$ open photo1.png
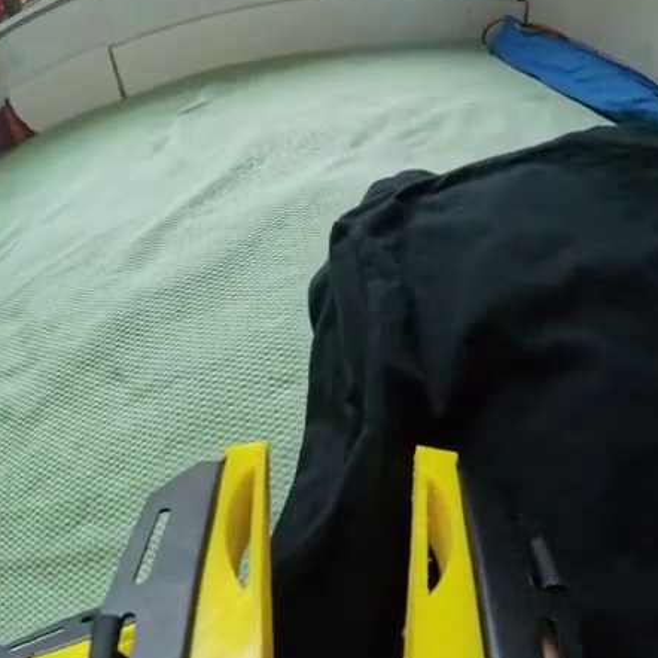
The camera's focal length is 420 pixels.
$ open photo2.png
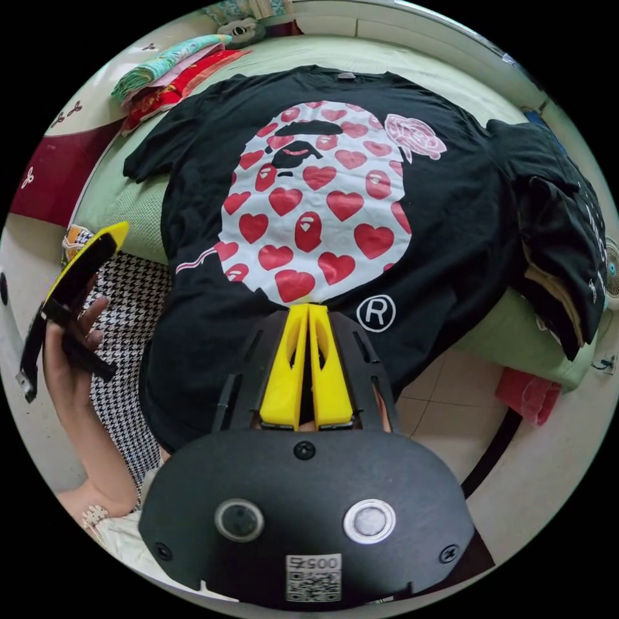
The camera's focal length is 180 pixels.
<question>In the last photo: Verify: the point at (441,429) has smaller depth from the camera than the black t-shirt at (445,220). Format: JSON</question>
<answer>{"value": false}</answer>
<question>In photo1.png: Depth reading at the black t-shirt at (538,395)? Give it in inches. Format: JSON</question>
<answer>{"value_in": 7.7}</answer>
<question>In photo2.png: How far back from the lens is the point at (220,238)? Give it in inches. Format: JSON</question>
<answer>{"value_in": 8.2}</answer>
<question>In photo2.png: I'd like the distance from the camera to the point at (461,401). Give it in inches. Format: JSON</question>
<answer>{"value_in": 24.1}</answer>
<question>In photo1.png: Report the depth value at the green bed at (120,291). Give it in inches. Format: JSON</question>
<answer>{"value_in": 20.8}</answer>
